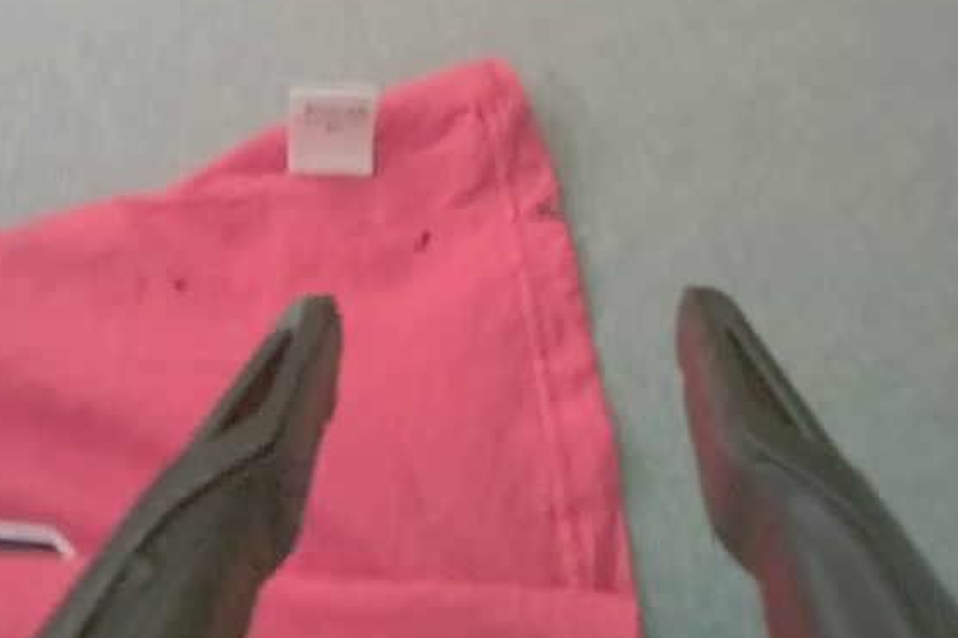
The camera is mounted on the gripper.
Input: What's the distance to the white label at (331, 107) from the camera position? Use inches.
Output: Depth: 9.8 inches.
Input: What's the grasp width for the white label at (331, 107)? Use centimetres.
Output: Approximately 2.5 centimetres.
